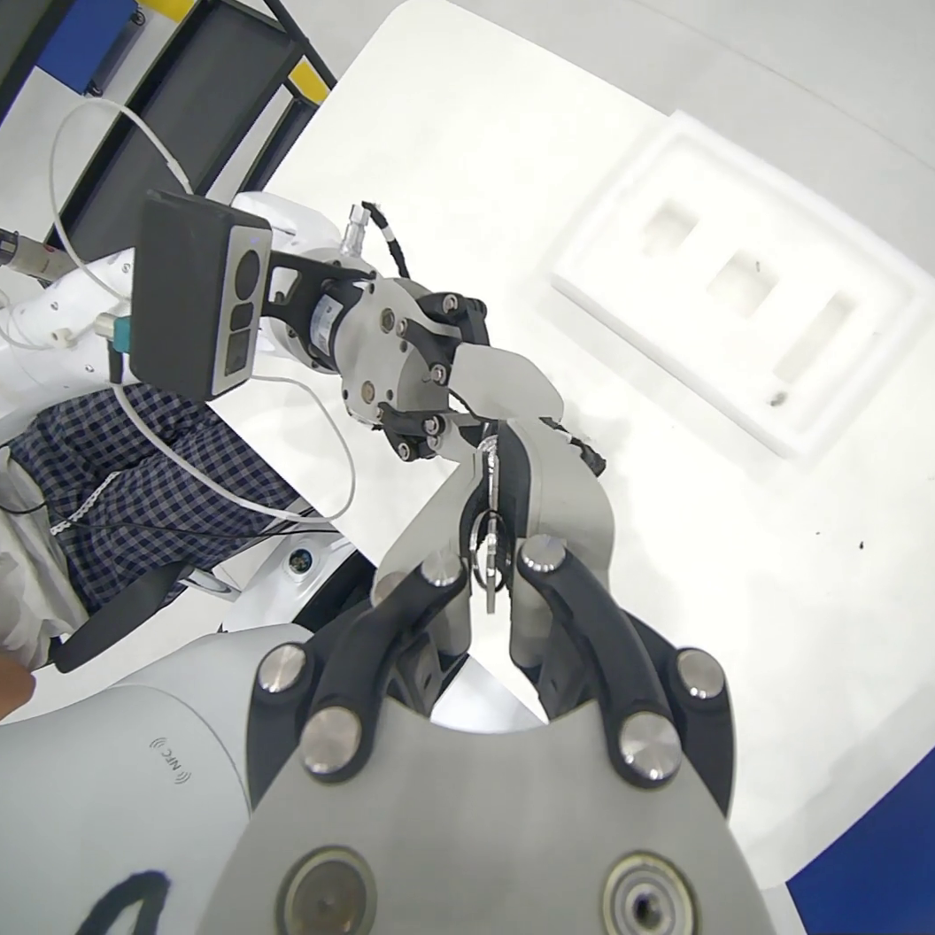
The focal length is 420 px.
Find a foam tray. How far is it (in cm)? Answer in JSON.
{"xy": [742, 292], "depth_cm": 40.8}
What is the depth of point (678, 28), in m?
1.082
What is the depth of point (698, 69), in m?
1.065
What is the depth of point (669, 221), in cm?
42.0
